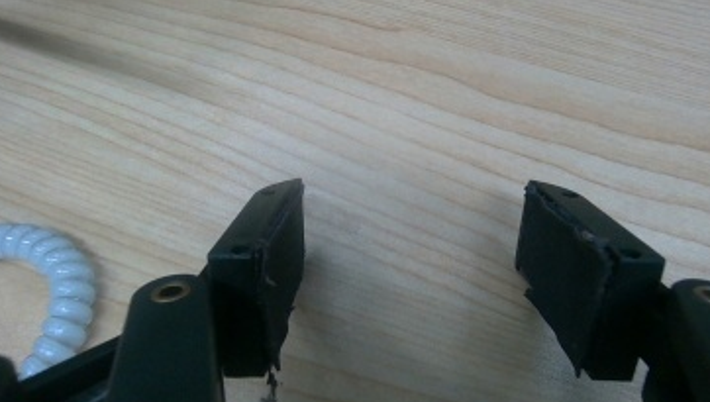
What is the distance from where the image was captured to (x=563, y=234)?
7.5cm

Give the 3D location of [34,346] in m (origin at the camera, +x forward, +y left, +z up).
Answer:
(0.096, 0.070, -0.032)

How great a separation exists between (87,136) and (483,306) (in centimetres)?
12.5

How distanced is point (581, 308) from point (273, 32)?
5.18 inches

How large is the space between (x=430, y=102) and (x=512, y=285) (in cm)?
6.2

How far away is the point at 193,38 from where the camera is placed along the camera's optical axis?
15.2cm

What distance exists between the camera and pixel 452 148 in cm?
12.6

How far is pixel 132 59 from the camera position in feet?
0.482

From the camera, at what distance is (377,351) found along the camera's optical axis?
9.8cm

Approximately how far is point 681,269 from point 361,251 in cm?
8.2

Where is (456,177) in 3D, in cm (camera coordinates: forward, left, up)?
(12.1, -2.9, 0.7)

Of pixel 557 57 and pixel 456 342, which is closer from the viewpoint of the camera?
pixel 456 342

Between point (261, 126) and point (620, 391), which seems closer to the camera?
point (620, 391)

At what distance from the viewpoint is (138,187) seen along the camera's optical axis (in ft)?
0.399

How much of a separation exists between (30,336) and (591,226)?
12.3 cm

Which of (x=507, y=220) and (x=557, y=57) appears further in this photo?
(x=557, y=57)

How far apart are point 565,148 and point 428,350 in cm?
7.3

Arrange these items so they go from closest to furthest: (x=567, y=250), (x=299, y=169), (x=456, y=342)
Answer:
(x=567, y=250) → (x=456, y=342) → (x=299, y=169)

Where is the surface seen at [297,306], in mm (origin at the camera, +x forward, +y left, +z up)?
(104, 14, -26)

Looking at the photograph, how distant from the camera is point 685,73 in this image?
139 millimetres

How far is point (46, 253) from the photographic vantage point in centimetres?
10.6

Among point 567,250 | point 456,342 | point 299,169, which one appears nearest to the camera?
point 567,250

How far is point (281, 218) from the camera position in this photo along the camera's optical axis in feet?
0.258
